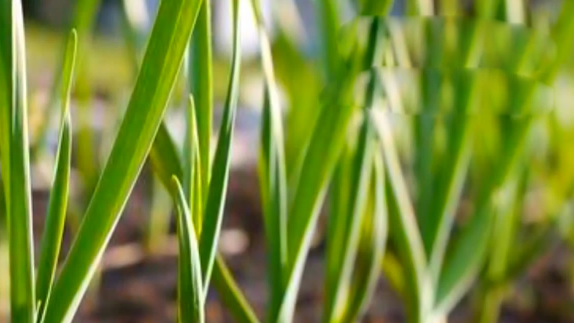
Q: Please tell me how long the long narrow leaf at (58, 187) is.
A: 0.118 m.
Q: What depth would a depth sensor at the camera report for the long narrow leaf at (58, 187)?
A: 0.869 m.
